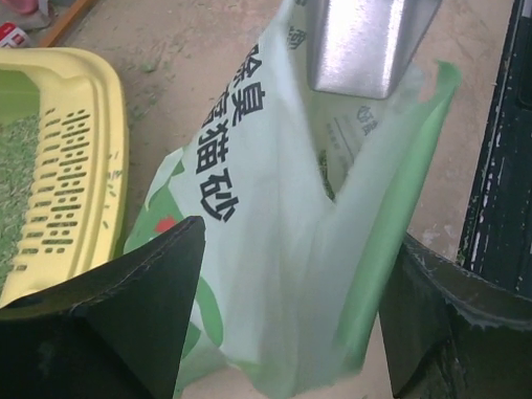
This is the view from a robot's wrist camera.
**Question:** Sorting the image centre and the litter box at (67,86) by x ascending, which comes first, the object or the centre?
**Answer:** the object

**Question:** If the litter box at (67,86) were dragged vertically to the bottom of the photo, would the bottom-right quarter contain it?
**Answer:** no

